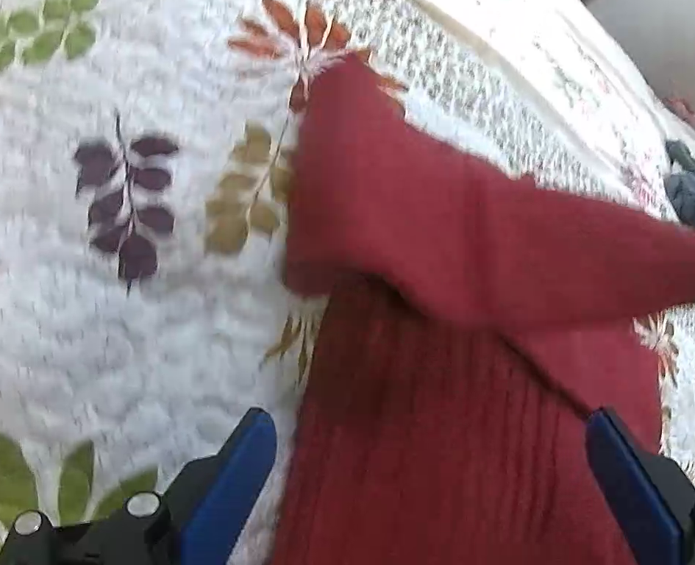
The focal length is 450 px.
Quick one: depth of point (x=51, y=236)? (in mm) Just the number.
166
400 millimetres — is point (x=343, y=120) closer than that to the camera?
yes
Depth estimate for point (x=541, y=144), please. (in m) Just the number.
0.541
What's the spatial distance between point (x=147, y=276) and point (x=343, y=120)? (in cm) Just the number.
15.0
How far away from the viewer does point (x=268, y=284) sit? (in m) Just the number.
0.224
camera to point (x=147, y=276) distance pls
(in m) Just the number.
0.189
